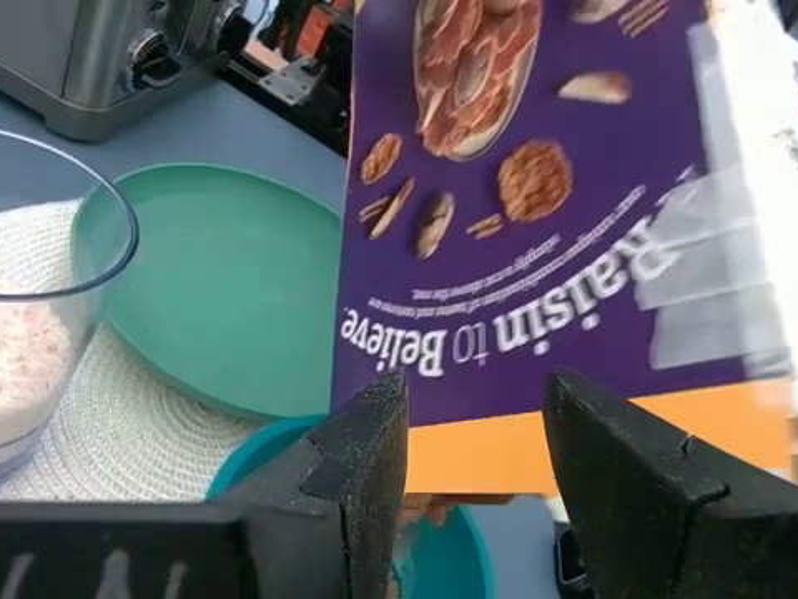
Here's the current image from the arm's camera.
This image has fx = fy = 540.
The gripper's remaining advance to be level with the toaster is 34.4 cm.
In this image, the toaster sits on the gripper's left.
